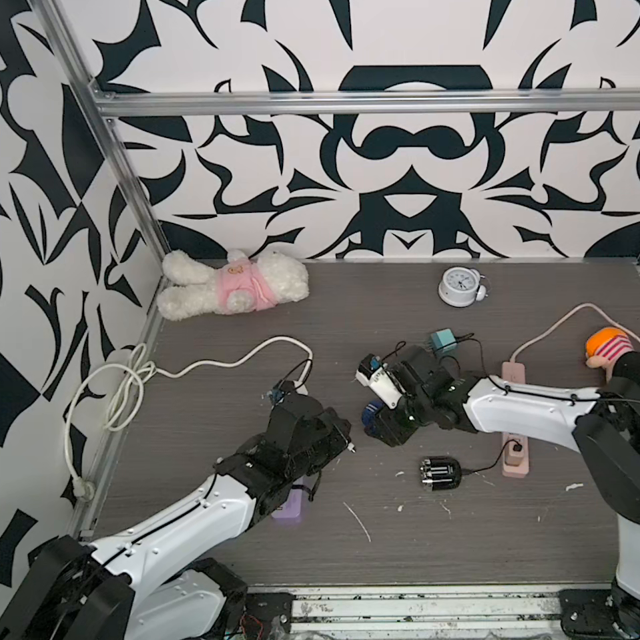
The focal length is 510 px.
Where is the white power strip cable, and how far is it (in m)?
(81, 488), 0.891 m
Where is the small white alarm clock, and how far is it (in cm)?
(458, 285), 112.6 cm
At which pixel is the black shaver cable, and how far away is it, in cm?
(517, 446), 84.3 cm
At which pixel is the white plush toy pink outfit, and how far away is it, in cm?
(192, 289), 103.3 cm
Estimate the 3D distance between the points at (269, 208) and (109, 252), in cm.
34.1
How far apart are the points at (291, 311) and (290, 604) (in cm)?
57.4
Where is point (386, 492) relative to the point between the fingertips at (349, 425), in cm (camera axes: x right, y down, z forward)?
6.4, 11.7, 0.5
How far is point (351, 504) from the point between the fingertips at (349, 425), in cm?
13.4
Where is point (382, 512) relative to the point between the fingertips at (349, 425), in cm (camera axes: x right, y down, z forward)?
5.6, 14.5, -0.9
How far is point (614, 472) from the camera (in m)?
0.494
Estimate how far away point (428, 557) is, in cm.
81.7
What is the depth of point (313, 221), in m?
1.169
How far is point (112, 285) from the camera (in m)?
1.037
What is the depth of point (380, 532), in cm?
83.9
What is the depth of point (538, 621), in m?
0.766
